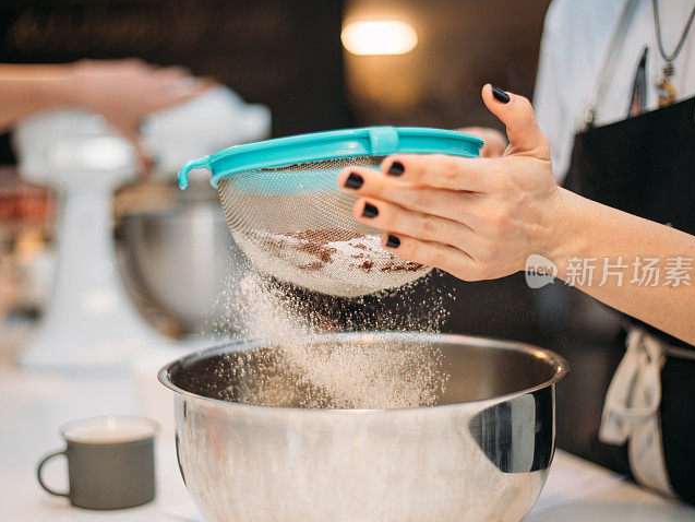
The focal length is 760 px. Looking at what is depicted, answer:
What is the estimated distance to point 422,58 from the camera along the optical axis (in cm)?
287

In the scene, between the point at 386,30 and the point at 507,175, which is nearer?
the point at 507,175

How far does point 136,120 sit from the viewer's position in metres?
1.20

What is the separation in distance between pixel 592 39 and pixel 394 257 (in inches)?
15.6

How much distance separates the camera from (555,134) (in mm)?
864

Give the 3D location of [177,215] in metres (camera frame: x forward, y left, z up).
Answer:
(1.20, 0.27, 0.07)

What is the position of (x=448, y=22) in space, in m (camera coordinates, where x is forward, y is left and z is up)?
(2.50, -0.33, 0.77)

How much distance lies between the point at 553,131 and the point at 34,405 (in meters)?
0.75

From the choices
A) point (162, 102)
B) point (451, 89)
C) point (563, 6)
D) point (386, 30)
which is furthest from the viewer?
point (386, 30)

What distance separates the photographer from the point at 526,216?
477 mm

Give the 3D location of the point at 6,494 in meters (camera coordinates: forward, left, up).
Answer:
(0.72, 0.33, -0.22)

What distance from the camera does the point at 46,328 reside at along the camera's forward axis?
123 centimetres

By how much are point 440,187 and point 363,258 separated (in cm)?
13

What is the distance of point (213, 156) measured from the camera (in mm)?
531

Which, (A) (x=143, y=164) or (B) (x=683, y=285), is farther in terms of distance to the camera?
(A) (x=143, y=164)

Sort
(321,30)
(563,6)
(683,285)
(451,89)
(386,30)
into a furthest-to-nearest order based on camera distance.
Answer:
(321,30), (386,30), (451,89), (563,6), (683,285)

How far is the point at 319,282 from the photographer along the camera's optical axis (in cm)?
60

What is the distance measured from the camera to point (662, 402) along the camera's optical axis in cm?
68

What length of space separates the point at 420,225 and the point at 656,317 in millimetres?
223

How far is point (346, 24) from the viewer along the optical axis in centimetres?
353

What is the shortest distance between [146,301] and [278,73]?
92.3 inches

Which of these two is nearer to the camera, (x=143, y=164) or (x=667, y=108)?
(x=667, y=108)

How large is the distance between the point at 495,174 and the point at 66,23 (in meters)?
3.66
